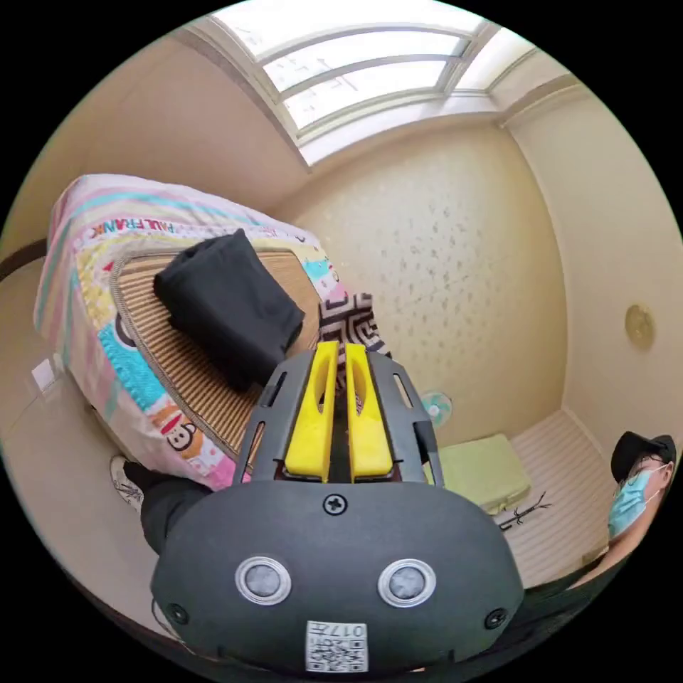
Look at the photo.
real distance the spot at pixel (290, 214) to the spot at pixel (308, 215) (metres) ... 0.18
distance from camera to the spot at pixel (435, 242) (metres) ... 1.64
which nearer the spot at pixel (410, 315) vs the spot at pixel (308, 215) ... spot at pixel (308, 215)
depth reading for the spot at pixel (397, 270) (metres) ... 1.78
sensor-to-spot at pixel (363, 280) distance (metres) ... 1.84
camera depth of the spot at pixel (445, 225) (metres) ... 1.57
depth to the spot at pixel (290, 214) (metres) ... 1.61
